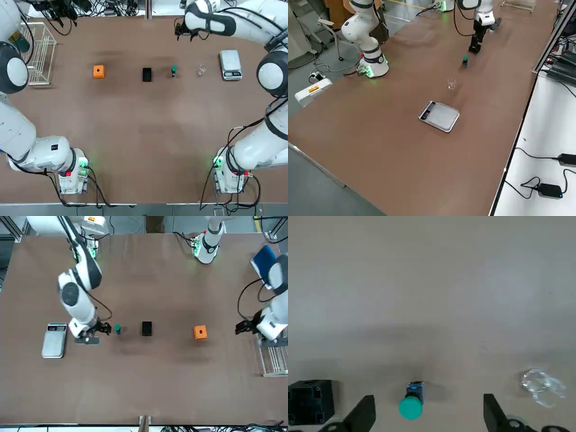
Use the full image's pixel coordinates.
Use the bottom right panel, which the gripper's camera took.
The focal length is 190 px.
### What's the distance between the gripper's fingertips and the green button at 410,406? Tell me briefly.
Distance from the fingertips to the green button at 410,406: 16cm.

